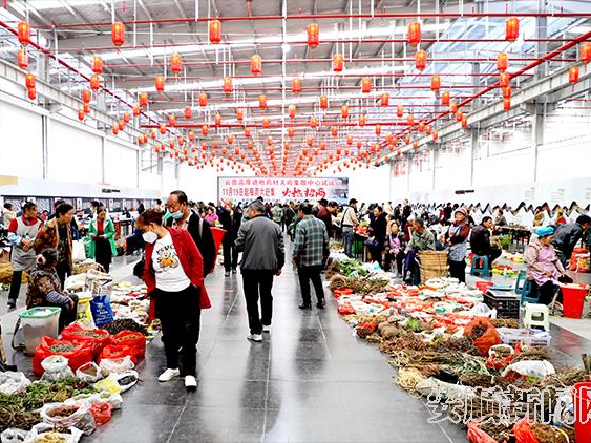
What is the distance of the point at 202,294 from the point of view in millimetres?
4146

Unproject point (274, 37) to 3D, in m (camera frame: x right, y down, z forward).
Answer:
(-0.67, -5.75, 14.67)

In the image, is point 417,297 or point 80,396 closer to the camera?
point 80,396

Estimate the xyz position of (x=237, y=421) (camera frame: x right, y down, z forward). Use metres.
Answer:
(-0.42, 1.46, 3.42)

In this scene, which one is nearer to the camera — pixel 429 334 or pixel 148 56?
pixel 429 334

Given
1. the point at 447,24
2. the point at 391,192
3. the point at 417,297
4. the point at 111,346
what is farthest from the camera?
the point at 391,192

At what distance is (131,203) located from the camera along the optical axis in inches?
991

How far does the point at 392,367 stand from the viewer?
464cm

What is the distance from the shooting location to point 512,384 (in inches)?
160

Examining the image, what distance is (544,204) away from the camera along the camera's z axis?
15.2 m

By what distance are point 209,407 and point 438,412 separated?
1769 millimetres

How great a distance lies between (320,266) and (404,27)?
10.2 m

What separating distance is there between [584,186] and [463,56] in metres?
6.08

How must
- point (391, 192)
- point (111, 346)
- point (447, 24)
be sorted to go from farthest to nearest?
point (391, 192)
point (447, 24)
point (111, 346)

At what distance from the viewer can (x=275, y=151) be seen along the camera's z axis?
123 ft

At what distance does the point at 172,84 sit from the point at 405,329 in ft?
50.8

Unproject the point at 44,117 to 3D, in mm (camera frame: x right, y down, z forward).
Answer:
(-9587, -3990, 17445)

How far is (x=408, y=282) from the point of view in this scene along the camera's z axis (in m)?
9.43

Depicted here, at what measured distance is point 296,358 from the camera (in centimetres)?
486

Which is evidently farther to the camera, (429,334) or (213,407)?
(429,334)

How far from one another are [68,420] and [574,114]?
787 inches

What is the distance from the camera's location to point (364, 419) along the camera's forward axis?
3531mm

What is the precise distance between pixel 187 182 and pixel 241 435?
36414mm
